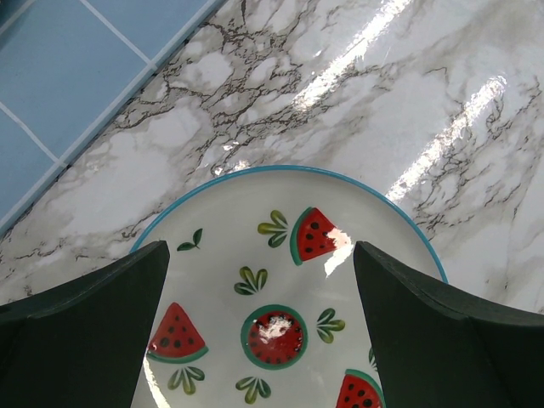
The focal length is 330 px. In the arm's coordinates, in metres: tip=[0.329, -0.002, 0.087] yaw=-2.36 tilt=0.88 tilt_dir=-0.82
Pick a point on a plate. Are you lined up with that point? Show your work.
Plate: pixel (259, 326)
Where the gripper would land if it went straight down: (261, 239)
Gap right in the picture ≈ 0.000 m
Gap up in the picture ≈ -0.054 m
Picture right, in the arm's axes = (cos(yaw), sin(yaw)) = (cos(-2.36), sin(-2.36)) = (-0.710, -0.704)
Picture up, in the arm's axes = (-sin(yaw), cos(yaw)) = (0.704, -0.710)
Move = gap right × picture right + gap up × picture up = 0.000 × (-0.710, -0.704) + (-0.054) × (0.704, -0.710) = (-0.038, 0.038) m
Target = tip + move = (0.329, -0.002) + (-0.038, 0.038) = (0.291, 0.036) m
Distance to move = √((-0.038)² + 0.038²) = 0.054 m
Lined up (within 0.02 m)? 0.054 ≥ 0.02, so no
